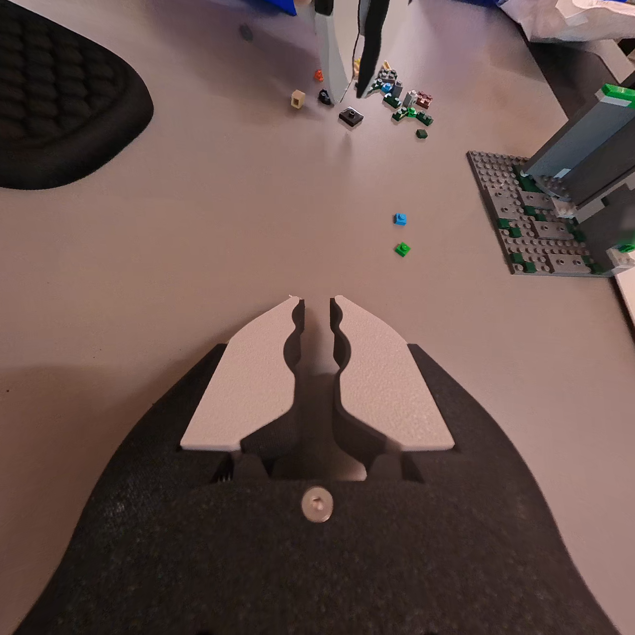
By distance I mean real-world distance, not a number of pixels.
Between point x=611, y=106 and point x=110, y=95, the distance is 33.8 cm.
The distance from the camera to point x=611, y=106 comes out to 18.5 cm.
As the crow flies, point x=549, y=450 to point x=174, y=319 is 22.8 cm.
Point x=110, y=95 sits 17.2 cm from the camera.
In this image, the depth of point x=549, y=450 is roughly 15.7 cm.
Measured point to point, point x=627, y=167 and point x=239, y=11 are 36.8 cm apart.
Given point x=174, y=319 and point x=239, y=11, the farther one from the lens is point x=239, y=11.
